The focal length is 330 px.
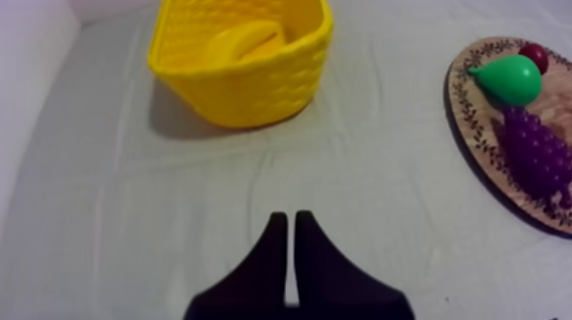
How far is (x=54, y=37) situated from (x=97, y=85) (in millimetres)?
205

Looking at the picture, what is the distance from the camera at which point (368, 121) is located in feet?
1.225

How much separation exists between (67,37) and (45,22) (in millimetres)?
79

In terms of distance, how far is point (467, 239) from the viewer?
0.916 feet

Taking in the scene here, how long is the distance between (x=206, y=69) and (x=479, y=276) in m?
0.318

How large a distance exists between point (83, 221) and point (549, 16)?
0.885 metres

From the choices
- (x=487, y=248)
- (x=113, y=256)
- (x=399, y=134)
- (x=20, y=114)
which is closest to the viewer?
(x=487, y=248)

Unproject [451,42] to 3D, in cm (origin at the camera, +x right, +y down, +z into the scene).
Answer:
(25.4, -18.4, 43.5)

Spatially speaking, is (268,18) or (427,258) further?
(268,18)

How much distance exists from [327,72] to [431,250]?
0.856 feet

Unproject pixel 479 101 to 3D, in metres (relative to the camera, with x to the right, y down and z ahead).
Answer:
(0.245, -0.077, 0.359)

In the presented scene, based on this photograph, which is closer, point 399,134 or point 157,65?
point 157,65

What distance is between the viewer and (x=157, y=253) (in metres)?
0.313

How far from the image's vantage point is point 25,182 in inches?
15.27

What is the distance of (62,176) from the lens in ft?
1.254

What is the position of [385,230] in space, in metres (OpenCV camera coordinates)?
(0.095, 0.065, 0.300)

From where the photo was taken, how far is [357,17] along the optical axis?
48.9 centimetres

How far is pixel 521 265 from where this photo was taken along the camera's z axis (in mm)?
252

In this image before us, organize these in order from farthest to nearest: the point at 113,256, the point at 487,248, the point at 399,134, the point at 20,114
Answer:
the point at 20,114, the point at 399,134, the point at 113,256, the point at 487,248

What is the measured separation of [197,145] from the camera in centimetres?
38.2

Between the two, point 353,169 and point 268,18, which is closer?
point 353,169

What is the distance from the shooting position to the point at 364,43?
450mm

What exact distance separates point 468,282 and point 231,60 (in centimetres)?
39.7
